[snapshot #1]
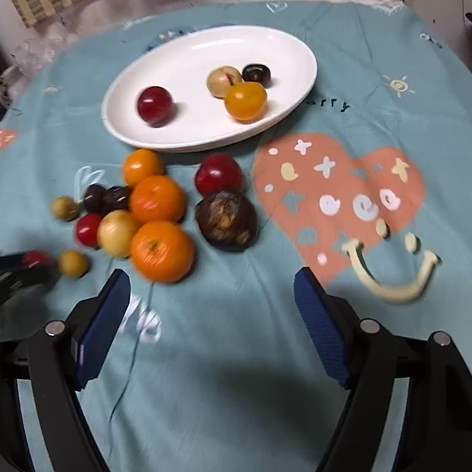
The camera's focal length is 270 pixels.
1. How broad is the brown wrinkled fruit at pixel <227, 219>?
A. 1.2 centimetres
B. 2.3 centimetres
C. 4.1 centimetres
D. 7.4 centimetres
C
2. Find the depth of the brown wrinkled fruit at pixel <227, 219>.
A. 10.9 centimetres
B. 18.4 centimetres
B
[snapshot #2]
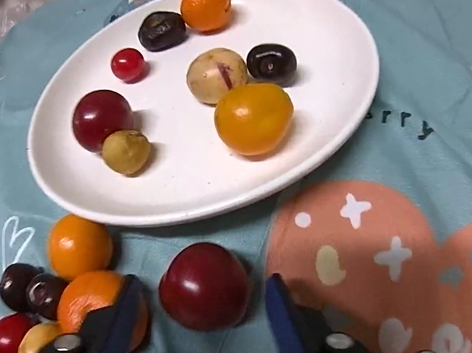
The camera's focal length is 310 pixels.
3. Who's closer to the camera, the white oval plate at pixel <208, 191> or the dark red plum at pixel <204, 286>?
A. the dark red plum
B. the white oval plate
A
